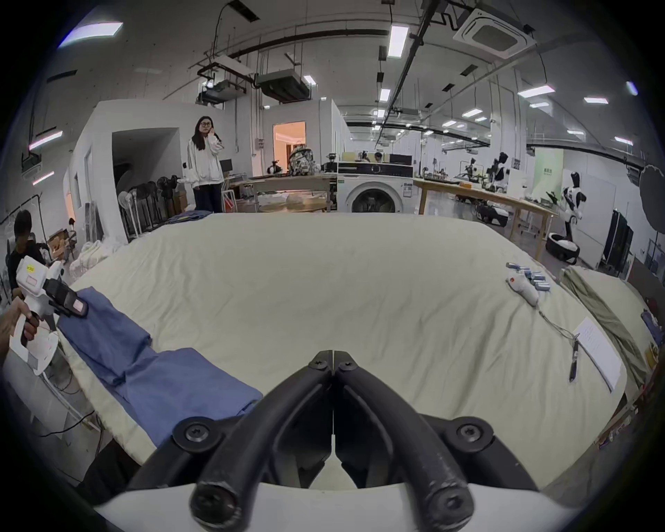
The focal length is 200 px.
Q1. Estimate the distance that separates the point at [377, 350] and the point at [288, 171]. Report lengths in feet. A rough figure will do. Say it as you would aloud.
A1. six feet

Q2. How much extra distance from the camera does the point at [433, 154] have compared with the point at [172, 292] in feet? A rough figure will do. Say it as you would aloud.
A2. twenty feet

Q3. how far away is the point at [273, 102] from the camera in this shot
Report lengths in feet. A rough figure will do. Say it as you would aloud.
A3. sixteen feet

